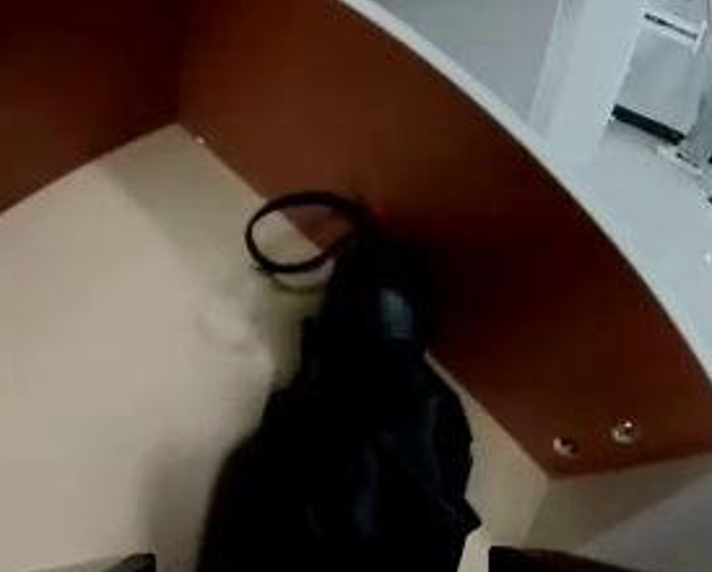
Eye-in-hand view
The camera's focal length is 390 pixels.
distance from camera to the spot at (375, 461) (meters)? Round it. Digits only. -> 0.08
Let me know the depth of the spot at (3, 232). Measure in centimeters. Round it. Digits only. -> 13
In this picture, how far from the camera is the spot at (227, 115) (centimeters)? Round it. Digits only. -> 17
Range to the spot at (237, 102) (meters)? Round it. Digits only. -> 0.16
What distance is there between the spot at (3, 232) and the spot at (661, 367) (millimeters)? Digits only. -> 256
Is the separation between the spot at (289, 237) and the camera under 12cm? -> Nope.
